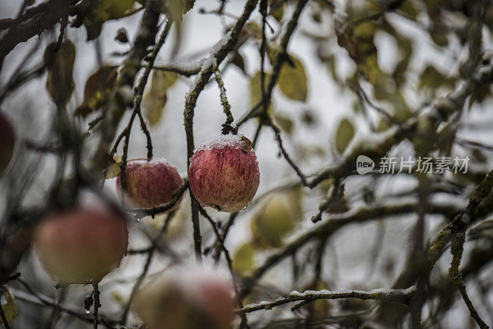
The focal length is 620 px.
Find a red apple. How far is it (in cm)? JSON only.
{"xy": [81, 243], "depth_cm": 44.8}
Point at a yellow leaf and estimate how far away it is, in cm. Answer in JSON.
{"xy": [60, 71], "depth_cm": 48.5}
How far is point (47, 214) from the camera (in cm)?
45.6
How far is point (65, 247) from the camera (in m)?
0.45
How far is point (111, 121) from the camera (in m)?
0.41
